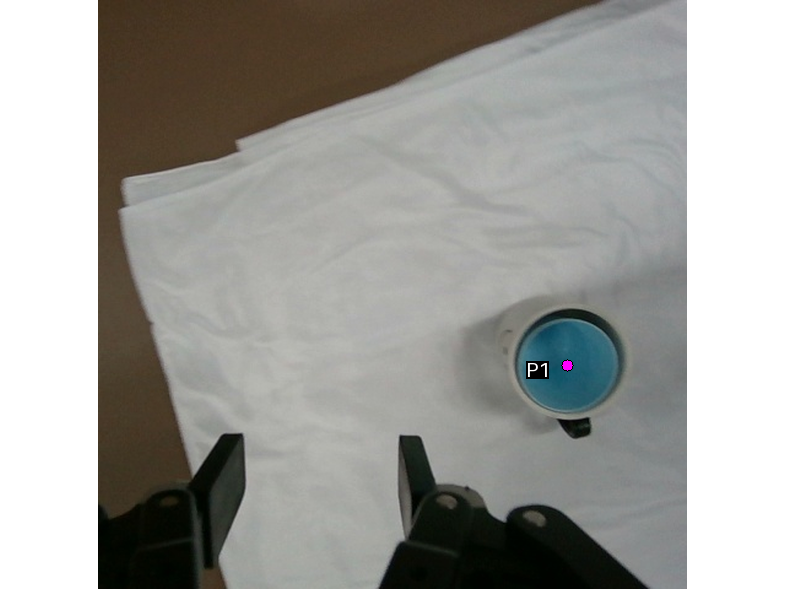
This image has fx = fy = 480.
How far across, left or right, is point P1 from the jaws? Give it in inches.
Right: 8.0 in
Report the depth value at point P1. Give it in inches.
Approximately 16.6 in
